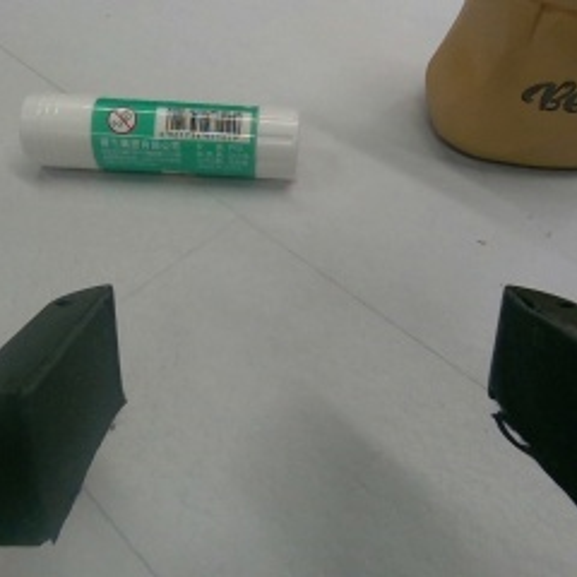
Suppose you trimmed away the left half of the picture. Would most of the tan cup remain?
Yes.
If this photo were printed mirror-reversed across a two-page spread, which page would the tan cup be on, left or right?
Left.
